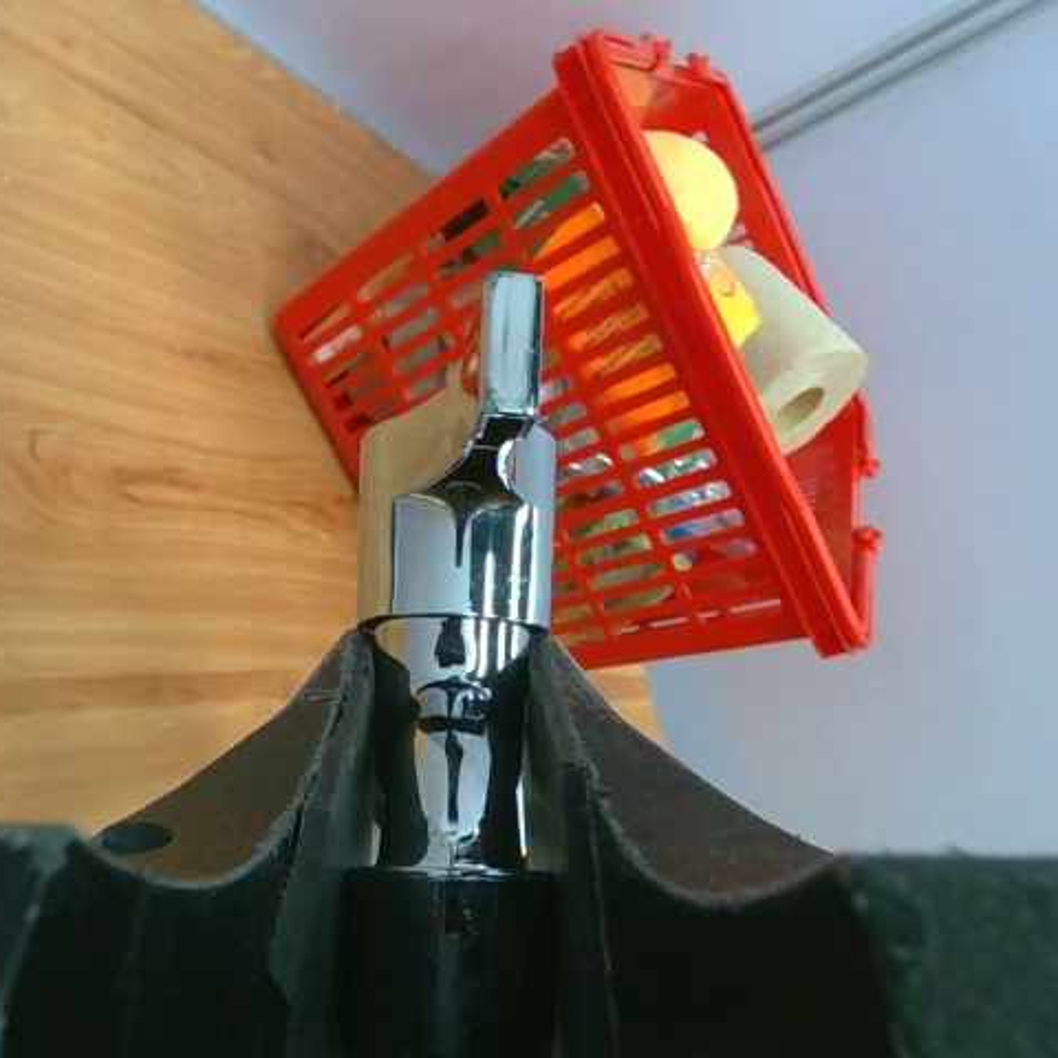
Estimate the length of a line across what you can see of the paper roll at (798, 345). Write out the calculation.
Physical size ~ 11.9 cm
Opposite edges: (759, 255), (830, 419)
Apparent size = sqrt((830 - 759)**2 + (419 - 255)**2) = 179 px
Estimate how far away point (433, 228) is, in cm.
47.5
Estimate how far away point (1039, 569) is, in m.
0.756
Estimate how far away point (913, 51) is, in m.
0.833
